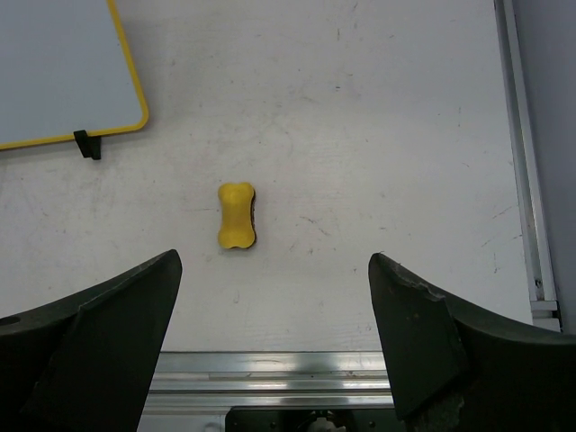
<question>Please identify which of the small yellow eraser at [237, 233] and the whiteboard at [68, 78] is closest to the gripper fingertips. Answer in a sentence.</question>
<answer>It would be the small yellow eraser.</answer>
